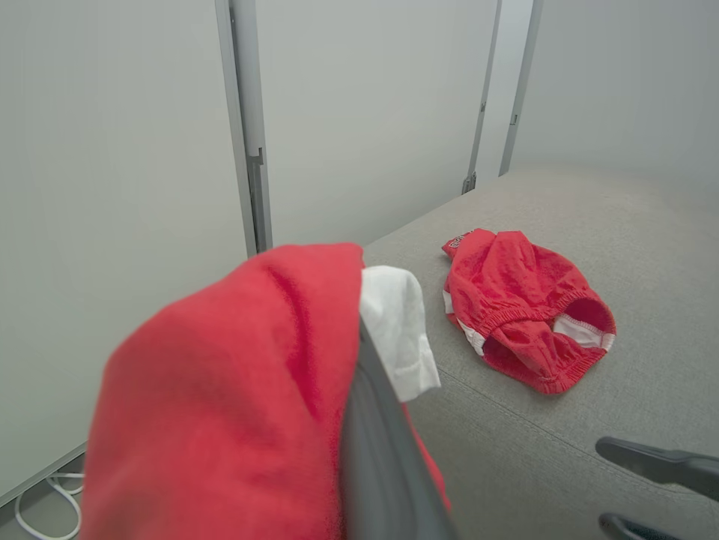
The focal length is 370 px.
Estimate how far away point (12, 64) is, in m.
0.41
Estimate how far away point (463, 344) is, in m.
0.43
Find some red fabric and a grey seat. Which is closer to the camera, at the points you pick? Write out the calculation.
Red fabric: pixel (514, 283), depth ≈ 45.2 cm
Grey seat: pixel (648, 238), depth ≈ 62.6 cm
Compare the depths: 45.2 < 62.6
Closer: red fabric
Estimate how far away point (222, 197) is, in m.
0.69
